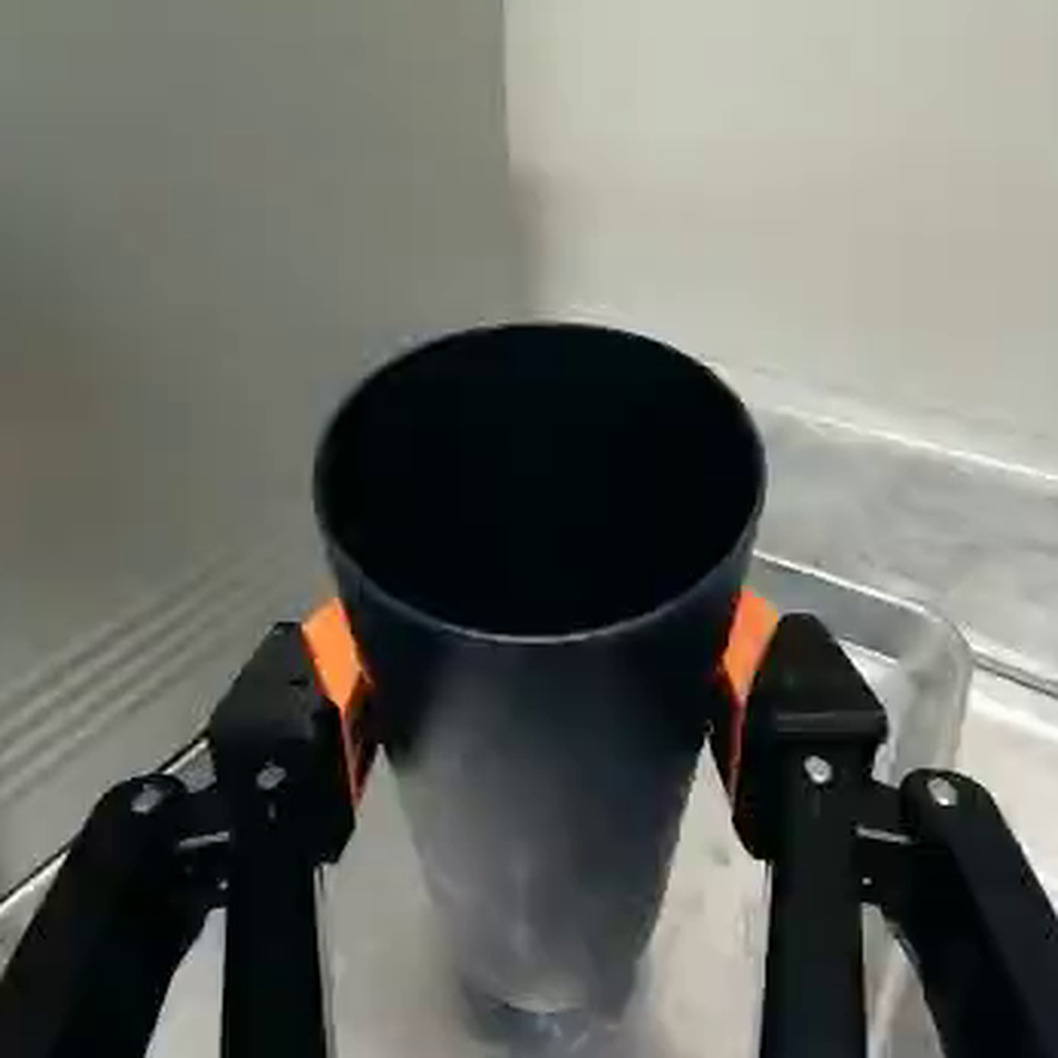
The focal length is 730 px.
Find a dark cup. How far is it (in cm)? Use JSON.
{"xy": [541, 489], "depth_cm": 17.9}
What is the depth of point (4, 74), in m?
0.163
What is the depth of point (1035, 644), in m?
0.332
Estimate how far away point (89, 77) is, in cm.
17.7
